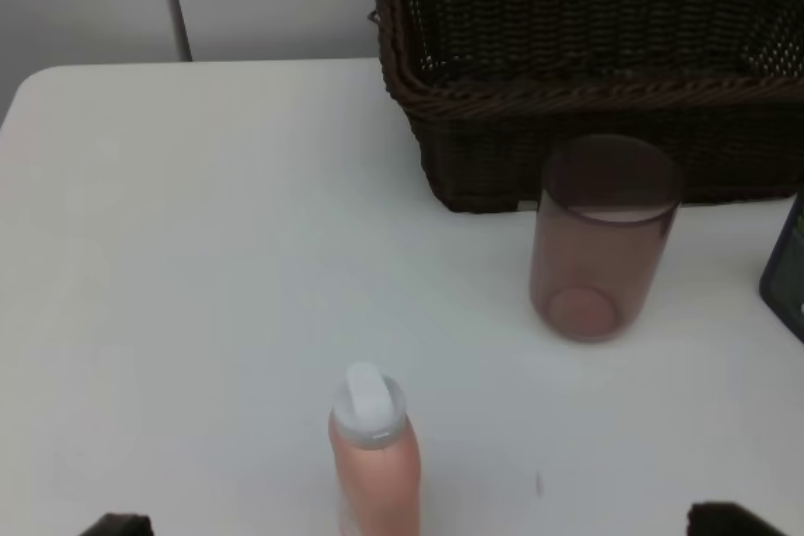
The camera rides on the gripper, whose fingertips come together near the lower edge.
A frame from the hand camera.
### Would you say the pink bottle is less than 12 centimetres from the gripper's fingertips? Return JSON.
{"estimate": false}

